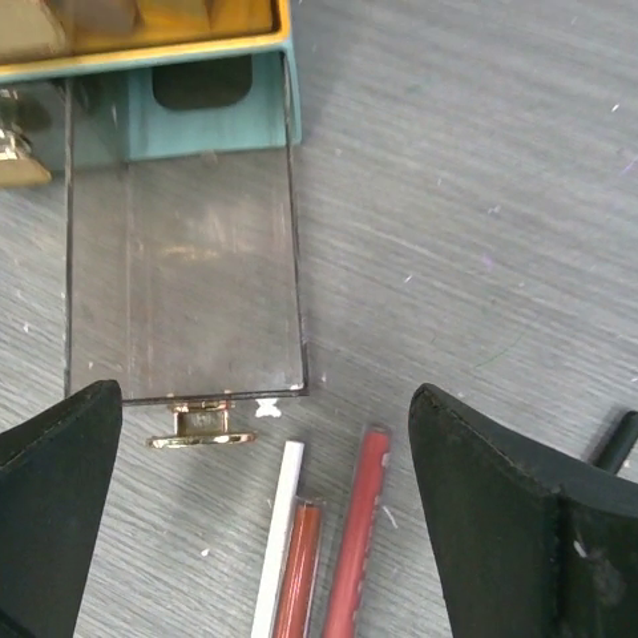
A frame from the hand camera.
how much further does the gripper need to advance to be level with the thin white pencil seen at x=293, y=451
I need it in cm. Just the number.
2.9
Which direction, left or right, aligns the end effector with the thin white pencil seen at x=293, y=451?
right
